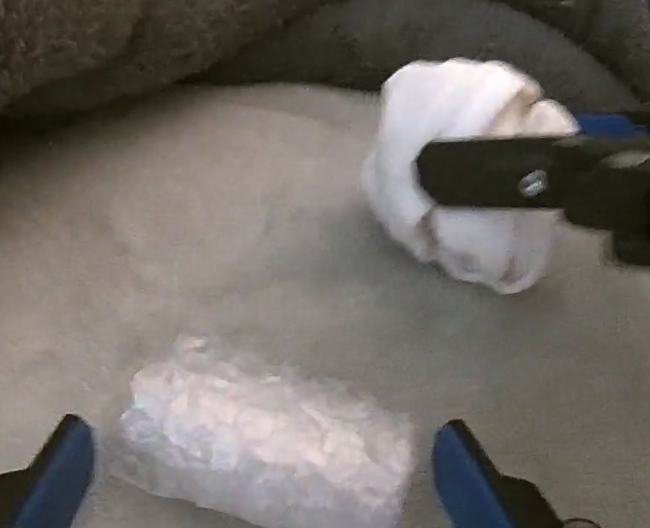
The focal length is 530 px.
I need the actual distance from point (140, 519) to point (86, 501), not the on-screen one. A rough figure will do. Use a full sentence.
The estimated distance from point (86, 501) to point (140, 519) is 13 mm.

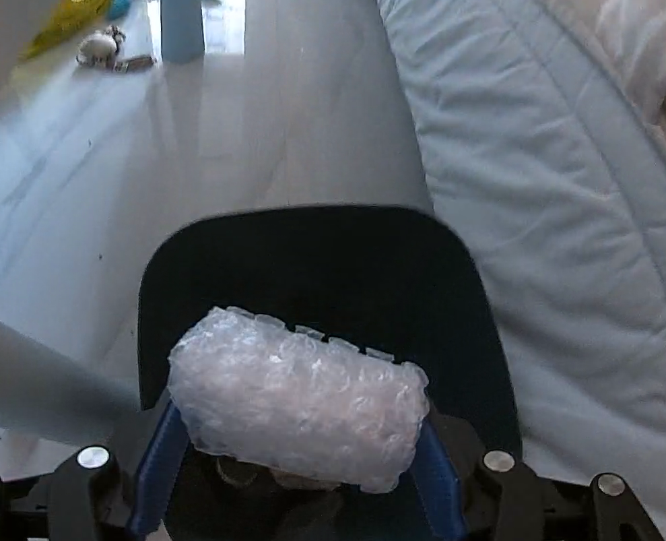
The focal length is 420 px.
I need the actual distance from point (283, 13) to point (19, 215), not the on-screen one. A rough figure will do. Use a full sentence.
The estimated distance from point (19, 215) to point (283, 13) is 692 mm.

